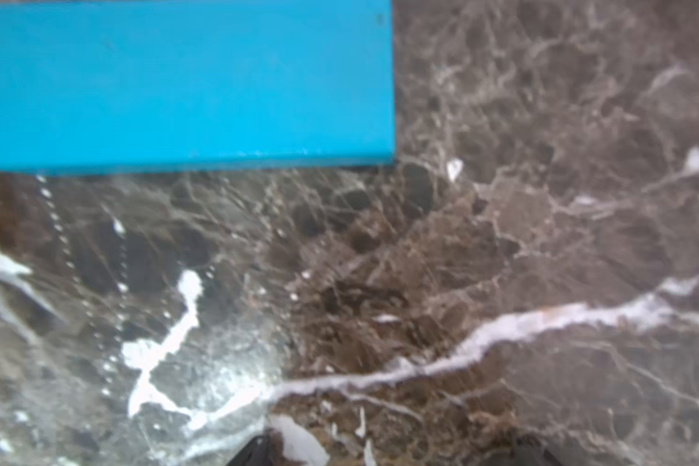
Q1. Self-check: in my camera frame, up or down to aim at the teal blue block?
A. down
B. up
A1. B

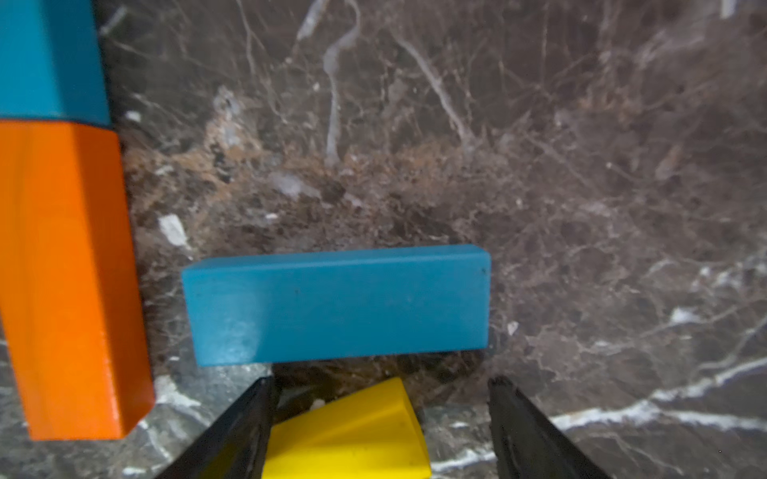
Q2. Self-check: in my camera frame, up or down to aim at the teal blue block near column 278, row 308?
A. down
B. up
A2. B

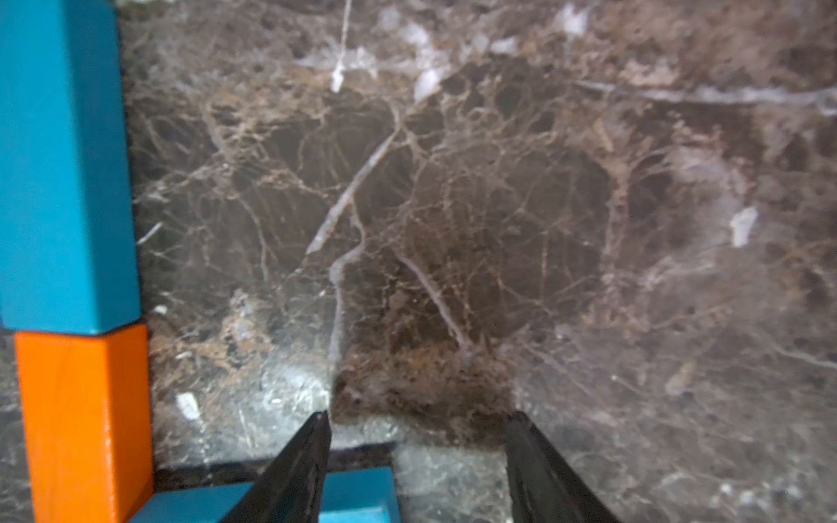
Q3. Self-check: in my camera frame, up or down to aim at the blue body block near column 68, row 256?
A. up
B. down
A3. A

